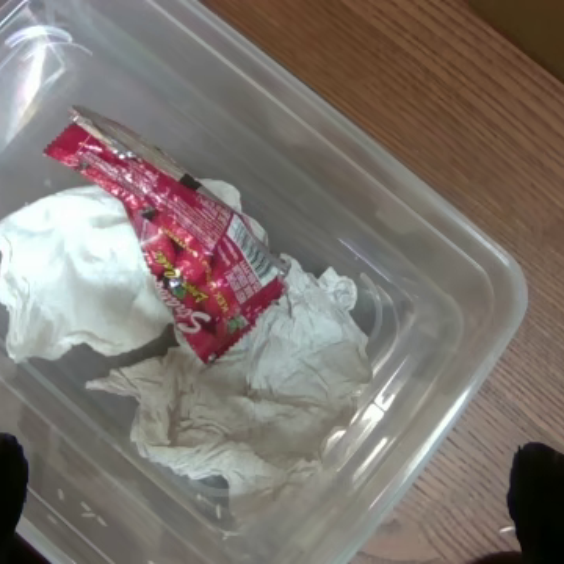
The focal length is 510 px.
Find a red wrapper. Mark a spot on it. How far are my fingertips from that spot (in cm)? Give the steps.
Where the fingertips would meet: at (264, 463), depth ≈ 9.5 cm
Red wrapper: at (216, 271), depth ≈ 24.8 cm
Ahead = object depth − fingertip depth = 24.8 − 9.5 = 15.3 cm
Right of the fingertips ≈ -2.5 cm
Down from the fingertips ≈ -4.0 cm
Distance = √(ahead² + right² + down²) = √(15.3² + (-2.5)² + (-4.0)²) = 16.0 cm
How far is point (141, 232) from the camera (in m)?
0.258
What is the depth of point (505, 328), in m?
0.182
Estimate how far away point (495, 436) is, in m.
0.280
